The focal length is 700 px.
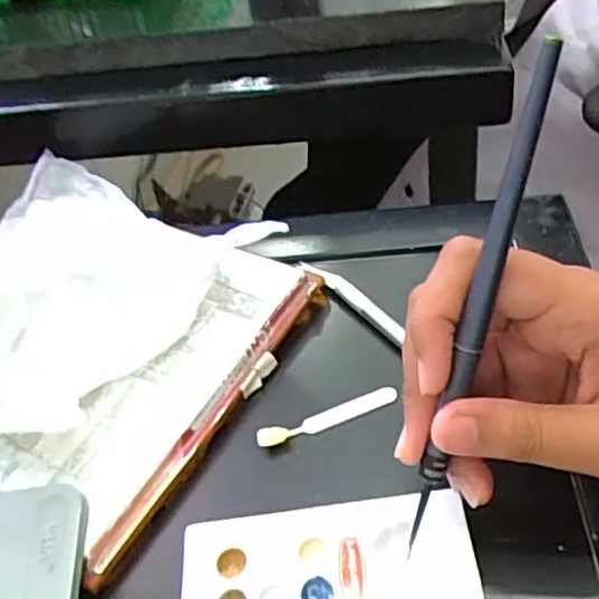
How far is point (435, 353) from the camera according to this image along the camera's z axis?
0.643 feet

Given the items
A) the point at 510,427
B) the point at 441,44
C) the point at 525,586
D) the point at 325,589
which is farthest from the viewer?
the point at 441,44

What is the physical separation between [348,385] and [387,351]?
0.082 feet

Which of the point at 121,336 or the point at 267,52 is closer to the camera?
the point at 121,336

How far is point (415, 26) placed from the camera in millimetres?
362

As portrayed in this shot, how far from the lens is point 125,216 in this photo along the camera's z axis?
1.117 feet

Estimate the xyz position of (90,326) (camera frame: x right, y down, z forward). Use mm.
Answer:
(-85, 11, 299)

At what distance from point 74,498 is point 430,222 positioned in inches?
7.90

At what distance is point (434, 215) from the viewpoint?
1.136 feet

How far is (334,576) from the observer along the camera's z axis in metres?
0.221

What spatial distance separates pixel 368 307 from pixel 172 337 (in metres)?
0.084

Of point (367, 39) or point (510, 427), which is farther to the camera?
point (367, 39)

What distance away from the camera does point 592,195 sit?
63.2cm

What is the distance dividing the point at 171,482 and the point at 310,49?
0.232m

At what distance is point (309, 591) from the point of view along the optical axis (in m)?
0.220

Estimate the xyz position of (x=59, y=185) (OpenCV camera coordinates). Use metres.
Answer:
(-0.121, -0.058, 0.372)

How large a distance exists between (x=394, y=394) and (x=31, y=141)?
23.8 centimetres

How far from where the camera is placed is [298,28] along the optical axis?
365 mm

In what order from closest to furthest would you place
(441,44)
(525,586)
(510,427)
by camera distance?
1. (510,427)
2. (525,586)
3. (441,44)

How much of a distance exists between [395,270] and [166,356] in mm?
111

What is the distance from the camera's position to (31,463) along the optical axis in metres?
0.264

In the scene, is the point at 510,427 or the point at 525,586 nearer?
the point at 510,427

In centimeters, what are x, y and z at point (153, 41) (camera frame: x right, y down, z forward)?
(-7.4, -13.3, 37.4)
